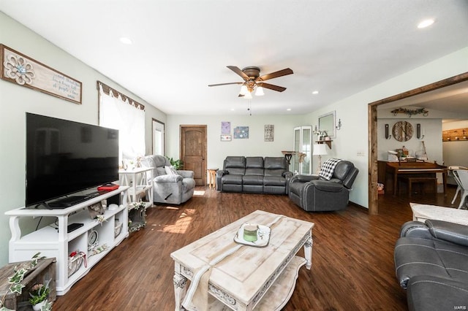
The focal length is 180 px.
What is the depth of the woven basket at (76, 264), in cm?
158.9
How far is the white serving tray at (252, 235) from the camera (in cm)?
147.2
